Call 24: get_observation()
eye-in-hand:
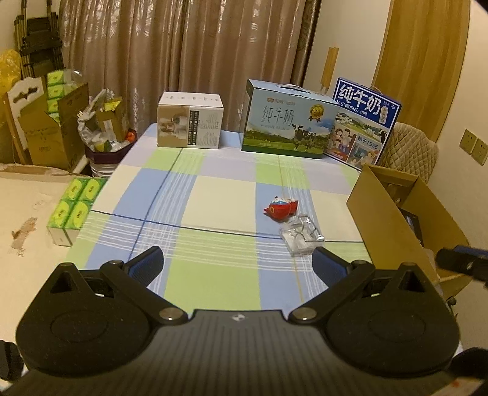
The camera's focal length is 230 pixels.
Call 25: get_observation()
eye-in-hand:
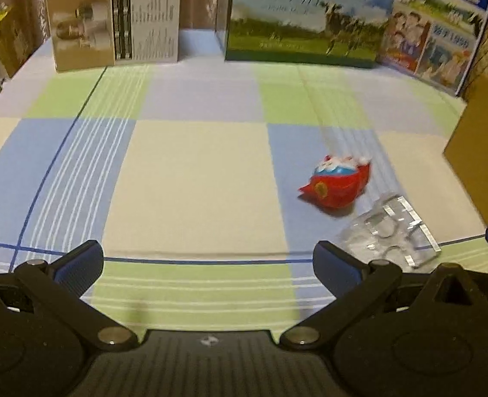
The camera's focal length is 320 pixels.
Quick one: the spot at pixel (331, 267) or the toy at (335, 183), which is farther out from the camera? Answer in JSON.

{"answer": "toy at (335, 183)"}

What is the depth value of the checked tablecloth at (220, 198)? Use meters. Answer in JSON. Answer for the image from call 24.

{"answer_m": 0.498}

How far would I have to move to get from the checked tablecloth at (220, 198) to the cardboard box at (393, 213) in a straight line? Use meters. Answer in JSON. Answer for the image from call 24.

{"answer_m": 0.363}

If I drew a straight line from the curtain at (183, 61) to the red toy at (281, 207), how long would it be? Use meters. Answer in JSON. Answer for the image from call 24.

{"answer_m": 1.250}

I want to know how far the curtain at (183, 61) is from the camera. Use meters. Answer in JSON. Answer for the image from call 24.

{"answer_m": 1.238}

